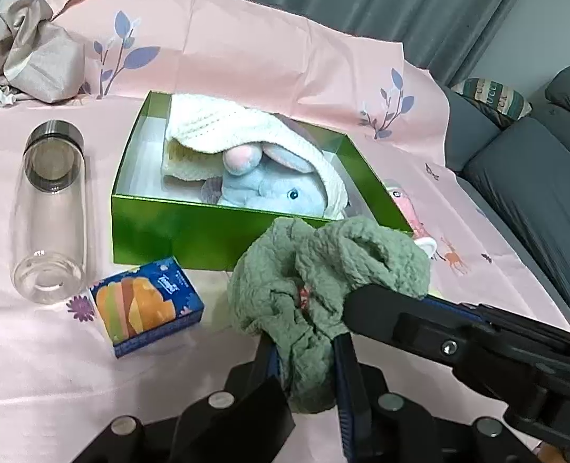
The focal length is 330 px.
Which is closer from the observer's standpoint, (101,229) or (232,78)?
(101,229)

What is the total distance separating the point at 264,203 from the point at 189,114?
0.300 feet

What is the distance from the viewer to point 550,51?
906 millimetres

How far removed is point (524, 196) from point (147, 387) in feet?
3.257

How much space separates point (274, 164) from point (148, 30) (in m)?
0.399

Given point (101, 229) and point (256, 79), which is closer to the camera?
point (101, 229)

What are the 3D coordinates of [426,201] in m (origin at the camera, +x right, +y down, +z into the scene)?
(0.259, -0.059, 0.556)

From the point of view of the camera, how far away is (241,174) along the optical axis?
10.14 inches

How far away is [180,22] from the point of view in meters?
0.450

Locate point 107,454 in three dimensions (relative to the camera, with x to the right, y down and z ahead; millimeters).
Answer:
(-41, 48, 51)

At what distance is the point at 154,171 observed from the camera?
335mm

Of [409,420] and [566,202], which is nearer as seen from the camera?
[409,420]

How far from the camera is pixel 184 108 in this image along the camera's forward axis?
227 mm

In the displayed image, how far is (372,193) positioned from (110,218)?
28.1 centimetres

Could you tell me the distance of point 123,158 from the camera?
0.225 m

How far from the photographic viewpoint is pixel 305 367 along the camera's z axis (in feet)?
0.340

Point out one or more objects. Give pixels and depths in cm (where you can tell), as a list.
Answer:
- clear glass bottle (50, 220)
- blue-grey plush toy (267, 191): 25.9 cm
- green box (182, 236): 23.3 cm
- blue tissue pack (148, 304): 19.5 cm
- cream knitted cloth (224, 125): 25.5 cm
- green towel (325, 283): 11.3 cm

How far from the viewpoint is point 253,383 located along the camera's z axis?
3.23 inches
